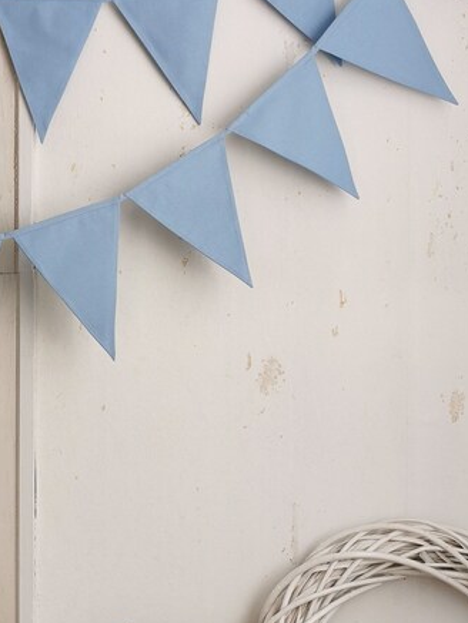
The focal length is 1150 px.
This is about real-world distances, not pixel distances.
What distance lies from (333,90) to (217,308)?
1.26 feet

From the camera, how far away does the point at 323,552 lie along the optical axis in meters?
1.80

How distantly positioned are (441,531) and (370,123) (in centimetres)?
64

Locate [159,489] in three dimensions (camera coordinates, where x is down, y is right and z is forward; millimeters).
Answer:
(278, -118, 1799)

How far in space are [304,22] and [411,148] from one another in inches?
10.2

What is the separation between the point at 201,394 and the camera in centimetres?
180

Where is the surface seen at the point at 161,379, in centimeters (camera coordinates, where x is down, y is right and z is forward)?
(11, -11, 179)

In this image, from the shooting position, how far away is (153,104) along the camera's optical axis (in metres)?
1.76

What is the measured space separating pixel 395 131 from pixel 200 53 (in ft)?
1.09

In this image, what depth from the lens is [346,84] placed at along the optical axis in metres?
1.81

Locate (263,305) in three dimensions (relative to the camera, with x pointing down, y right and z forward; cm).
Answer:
(-1, 4, 181)

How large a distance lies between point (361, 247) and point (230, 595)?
0.58 m

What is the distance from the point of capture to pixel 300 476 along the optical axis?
72.4 inches

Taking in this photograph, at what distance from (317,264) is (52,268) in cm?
43

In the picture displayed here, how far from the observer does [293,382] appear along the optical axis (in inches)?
72.0

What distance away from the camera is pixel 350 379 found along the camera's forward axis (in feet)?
6.04

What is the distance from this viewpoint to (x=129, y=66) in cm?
175

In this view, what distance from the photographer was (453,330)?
1864 millimetres
